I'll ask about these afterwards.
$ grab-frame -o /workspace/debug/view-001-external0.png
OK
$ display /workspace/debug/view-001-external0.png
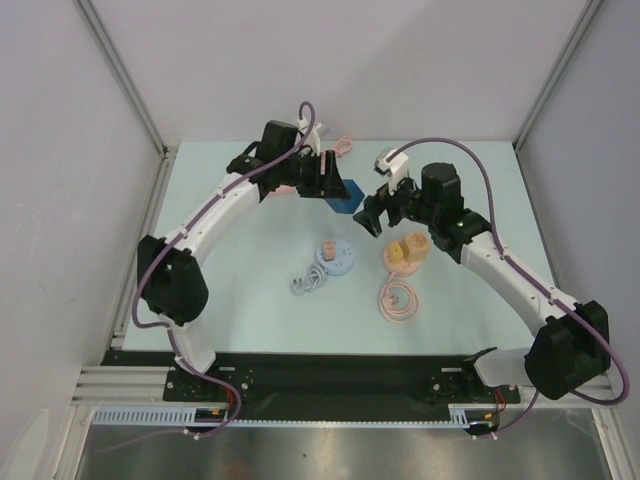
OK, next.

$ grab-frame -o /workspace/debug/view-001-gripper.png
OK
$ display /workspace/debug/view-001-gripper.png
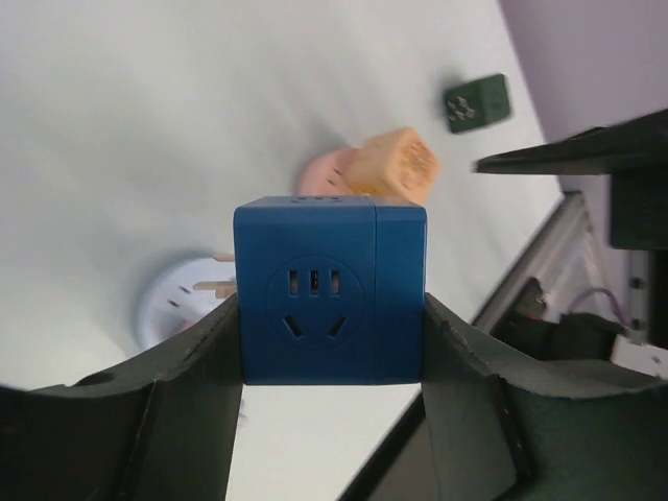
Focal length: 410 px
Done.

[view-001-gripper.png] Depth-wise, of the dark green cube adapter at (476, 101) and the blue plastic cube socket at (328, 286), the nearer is the blue plastic cube socket.
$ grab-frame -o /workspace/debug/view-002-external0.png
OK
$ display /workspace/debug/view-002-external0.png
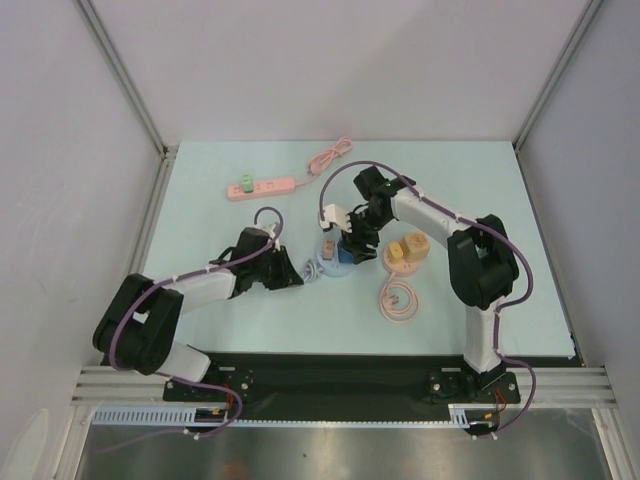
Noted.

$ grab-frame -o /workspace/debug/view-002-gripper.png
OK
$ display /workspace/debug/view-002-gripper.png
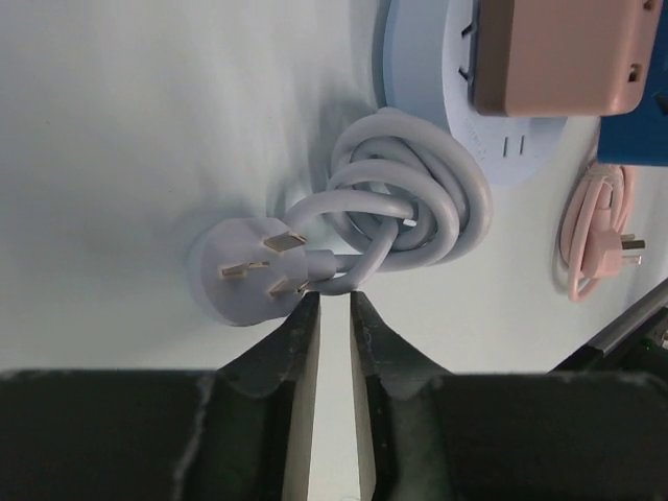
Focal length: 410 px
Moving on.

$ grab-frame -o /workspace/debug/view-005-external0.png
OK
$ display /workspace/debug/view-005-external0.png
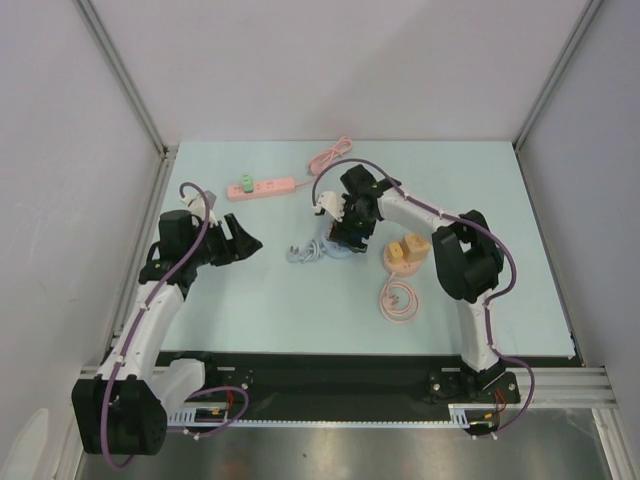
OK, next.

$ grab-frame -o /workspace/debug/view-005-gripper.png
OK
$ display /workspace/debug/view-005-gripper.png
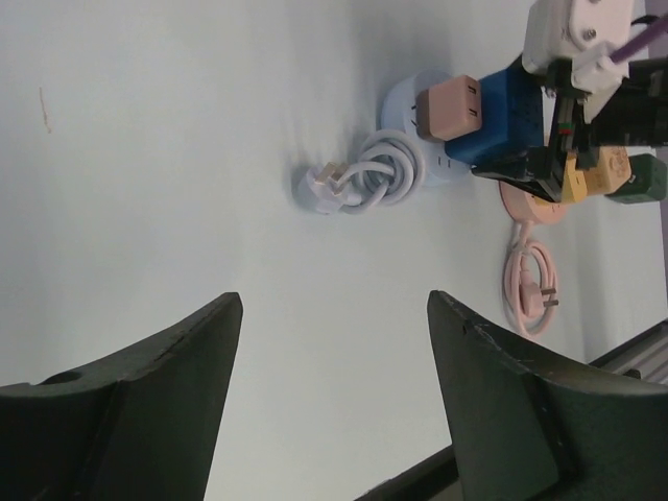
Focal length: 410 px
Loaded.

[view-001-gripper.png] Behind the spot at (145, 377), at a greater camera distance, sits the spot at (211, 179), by 0.270 m.
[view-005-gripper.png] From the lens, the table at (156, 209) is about 0.259 m away.
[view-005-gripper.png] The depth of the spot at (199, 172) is 0.274 m.
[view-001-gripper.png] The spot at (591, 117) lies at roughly 0.644 m from the camera.
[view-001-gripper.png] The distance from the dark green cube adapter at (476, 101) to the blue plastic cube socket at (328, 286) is 0.435 m.
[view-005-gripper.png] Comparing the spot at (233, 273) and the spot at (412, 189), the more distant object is the spot at (412, 189).
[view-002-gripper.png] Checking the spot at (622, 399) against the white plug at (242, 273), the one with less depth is the spot at (622, 399).
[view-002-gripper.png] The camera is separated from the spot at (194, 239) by 0.133 m.
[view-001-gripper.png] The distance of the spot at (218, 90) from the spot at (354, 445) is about 0.385 m.
